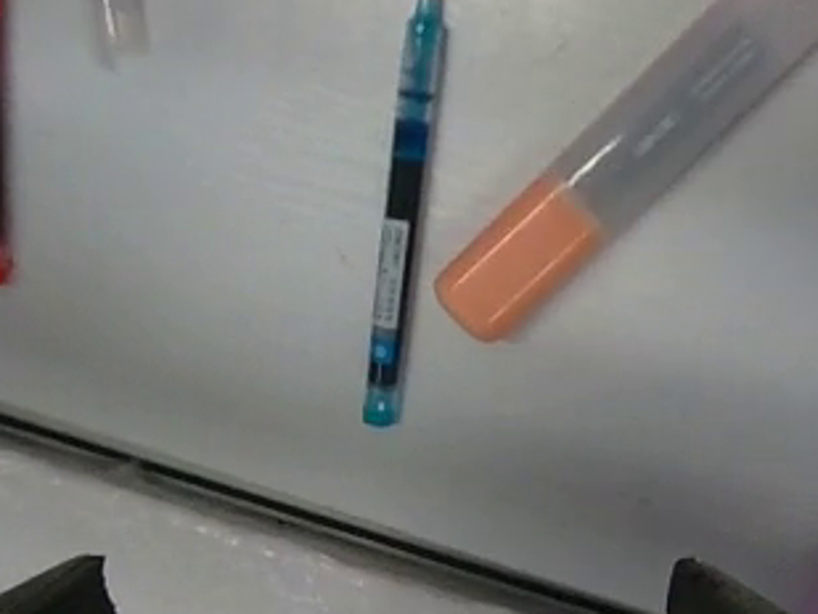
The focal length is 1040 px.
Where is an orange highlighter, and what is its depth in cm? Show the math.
Pixel: (766, 25)
Opposite edges: (602, 114), (672, 186)
Apparent span = √((672 - 602)² + (186 - 114)²) = 100 px
True span ≈ 2.5 cm
Distance from the camera = focal length · true span / apparent span = 1040 · 2.5 / 100 = 26.0 cm
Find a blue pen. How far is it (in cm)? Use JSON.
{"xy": [424, 33], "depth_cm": 26.5}
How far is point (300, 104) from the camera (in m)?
0.280
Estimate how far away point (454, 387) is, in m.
0.299
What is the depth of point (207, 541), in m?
0.324
